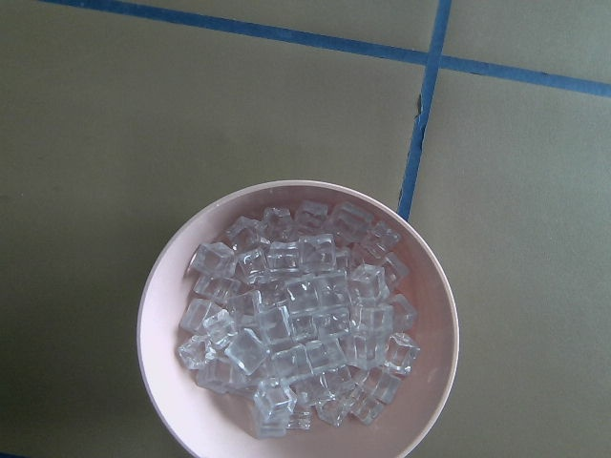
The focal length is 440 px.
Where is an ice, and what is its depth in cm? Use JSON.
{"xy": [402, 353], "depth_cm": 32.0}
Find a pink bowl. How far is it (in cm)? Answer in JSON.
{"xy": [208, 422], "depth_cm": 31.5}
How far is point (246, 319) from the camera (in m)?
0.323
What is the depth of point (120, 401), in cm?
38.5
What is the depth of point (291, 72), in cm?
36.1
